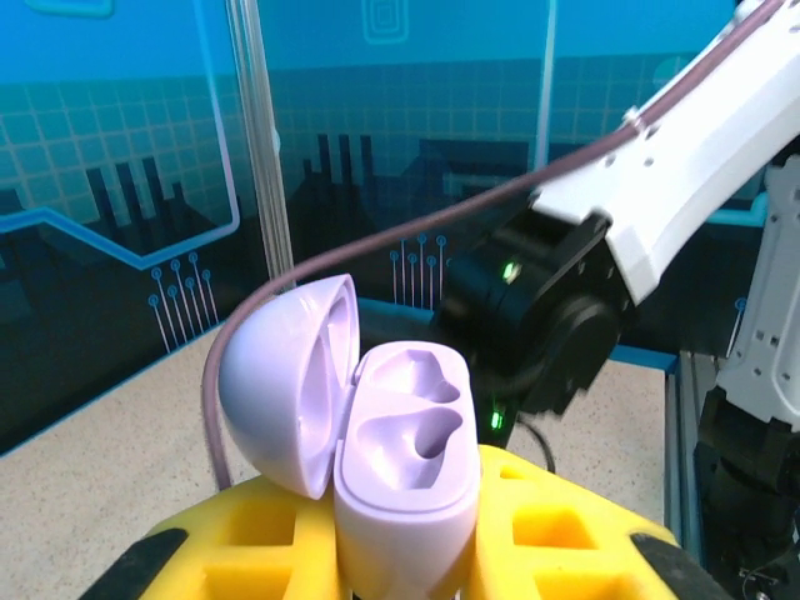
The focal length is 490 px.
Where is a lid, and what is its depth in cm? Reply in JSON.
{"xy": [290, 359], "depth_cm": 6.1}
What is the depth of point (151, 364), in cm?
77.5
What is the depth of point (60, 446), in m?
0.586
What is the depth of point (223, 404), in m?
0.063
